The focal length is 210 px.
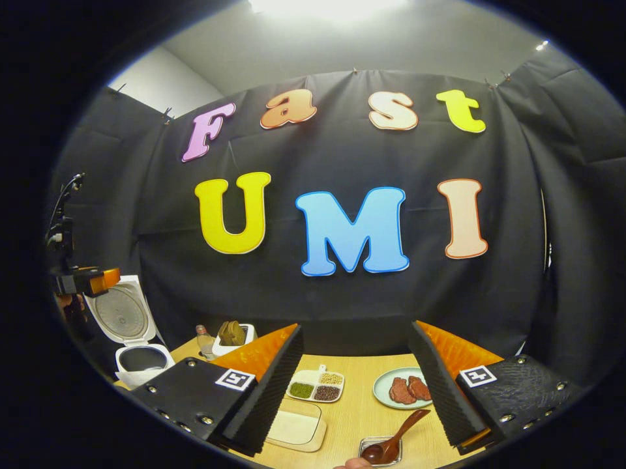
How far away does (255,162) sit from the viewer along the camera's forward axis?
734 millimetres

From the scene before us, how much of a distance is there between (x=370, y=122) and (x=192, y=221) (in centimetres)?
81.3

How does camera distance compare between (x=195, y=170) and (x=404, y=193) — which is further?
(x=195, y=170)

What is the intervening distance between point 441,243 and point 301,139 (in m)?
0.649

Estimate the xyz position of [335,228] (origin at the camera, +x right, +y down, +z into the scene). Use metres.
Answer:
(0.072, -0.023, 0.673)

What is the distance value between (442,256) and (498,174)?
1.450 ft

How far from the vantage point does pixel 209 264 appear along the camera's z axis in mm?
759

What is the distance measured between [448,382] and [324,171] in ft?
2.323

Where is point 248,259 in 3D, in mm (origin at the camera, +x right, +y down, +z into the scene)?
(-235, 100, 732)

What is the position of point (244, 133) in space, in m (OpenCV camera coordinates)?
(-0.307, -0.465, 0.747)

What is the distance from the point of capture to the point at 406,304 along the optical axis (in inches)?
23.99

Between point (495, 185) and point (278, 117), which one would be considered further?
point (278, 117)

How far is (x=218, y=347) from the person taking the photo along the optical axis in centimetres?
50.3

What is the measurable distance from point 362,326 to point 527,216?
789 mm

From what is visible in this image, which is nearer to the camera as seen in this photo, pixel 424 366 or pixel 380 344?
pixel 424 366

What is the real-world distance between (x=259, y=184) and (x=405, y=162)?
518 millimetres

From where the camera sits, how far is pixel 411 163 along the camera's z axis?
2.041 ft

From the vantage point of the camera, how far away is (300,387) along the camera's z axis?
47.0 cm

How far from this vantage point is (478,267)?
548 millimetres

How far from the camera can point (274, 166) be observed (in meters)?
0.719

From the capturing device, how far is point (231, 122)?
75.4 cm
